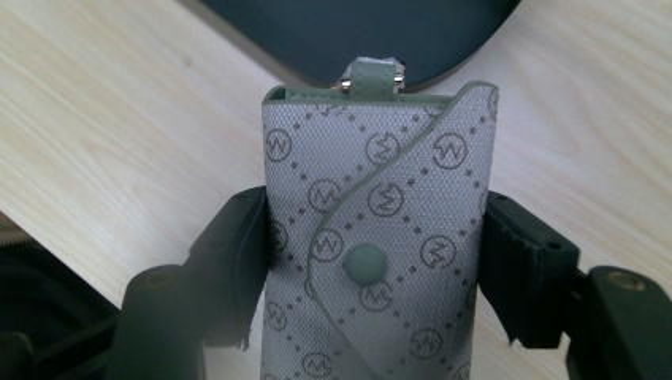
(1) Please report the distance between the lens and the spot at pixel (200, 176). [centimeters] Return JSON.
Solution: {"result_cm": 20.4}
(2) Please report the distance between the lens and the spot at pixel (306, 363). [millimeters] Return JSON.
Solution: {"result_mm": 85}
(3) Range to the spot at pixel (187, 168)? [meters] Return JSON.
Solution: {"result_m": 0.204}
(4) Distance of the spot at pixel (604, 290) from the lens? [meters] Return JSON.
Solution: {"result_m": 0.060}
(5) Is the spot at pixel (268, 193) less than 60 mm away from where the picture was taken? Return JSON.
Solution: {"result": false}
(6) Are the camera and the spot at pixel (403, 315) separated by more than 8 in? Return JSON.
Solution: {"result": false}
